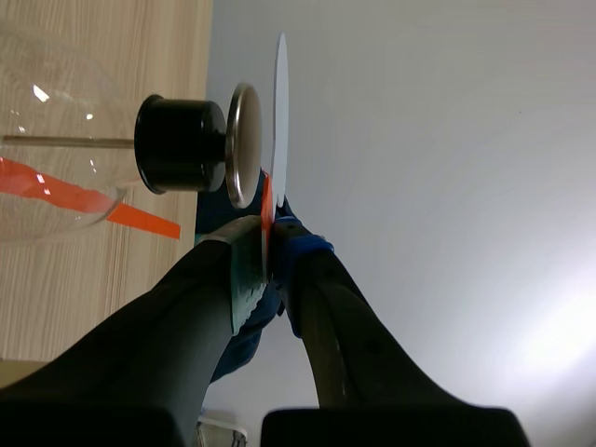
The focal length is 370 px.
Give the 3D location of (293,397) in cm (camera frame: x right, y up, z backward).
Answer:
(-5.0, -86.4, -177.6)

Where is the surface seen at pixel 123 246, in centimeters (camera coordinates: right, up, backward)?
(-17.1, -2.4, -34.2)

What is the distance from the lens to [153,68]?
0.39 metres

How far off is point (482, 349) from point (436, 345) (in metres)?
0.19

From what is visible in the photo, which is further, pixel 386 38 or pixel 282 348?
pixel 282 348

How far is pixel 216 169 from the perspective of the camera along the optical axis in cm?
13.7

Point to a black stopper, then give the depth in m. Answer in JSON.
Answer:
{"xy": [182, 143], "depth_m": 0.127}

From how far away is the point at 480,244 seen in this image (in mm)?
1159

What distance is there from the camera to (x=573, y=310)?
1300 mm

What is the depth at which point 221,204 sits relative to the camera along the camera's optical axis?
0.60 m

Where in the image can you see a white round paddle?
(280, 112)

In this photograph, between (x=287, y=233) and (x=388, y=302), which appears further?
(x=388, y=302)

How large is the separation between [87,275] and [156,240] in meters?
0.13

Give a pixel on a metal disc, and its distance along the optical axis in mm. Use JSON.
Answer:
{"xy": [243, 143], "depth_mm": 137}

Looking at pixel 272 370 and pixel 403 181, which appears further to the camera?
pixel 272 370

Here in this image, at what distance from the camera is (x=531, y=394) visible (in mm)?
1631

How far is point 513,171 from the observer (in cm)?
101.0

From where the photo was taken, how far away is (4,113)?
0.686 ft

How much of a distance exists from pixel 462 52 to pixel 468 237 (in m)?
0.56

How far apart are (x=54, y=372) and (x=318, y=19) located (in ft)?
2.98
